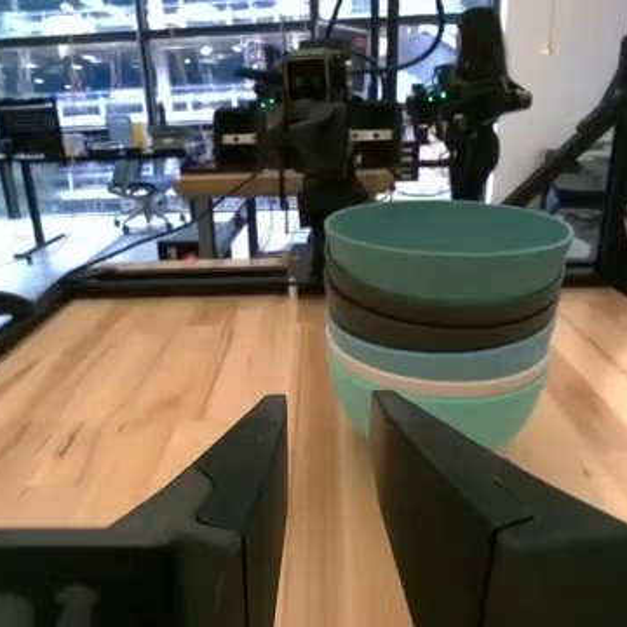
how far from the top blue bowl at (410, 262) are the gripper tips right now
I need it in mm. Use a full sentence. The Euclidean distance from the gripper fingertips to the top blue bowl at (410, 262) is 208 millimetres.
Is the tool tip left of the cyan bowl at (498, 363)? Yes.
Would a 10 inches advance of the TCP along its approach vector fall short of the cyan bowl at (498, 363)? No.
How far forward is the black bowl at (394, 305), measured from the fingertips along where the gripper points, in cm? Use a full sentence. Along the gripper's pointing direction, the black bowl at (394, 305) lies ahead of the fingertips by 20.6 centimetres.
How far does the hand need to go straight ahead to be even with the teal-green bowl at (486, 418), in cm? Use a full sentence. The axial distance from the jaws to the teal-green bowl at (486, 418) is 19.5 centimetres.
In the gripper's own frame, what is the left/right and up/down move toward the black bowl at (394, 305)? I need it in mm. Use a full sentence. To line the gripper up with the black bowl at (394, 305) in its own frame, it should move 57 millimetres to the right and 46 millimetres down.
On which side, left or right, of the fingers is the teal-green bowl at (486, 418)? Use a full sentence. Horizontally, the teal-green bowl at (486, 418) is offset from the gripper to the right.
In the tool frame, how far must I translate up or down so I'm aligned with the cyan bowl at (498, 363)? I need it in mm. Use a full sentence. The up/down move of the end effector in its own frame that lines it up with the cyan bowl at (498, 363) is 77 millimetres down.
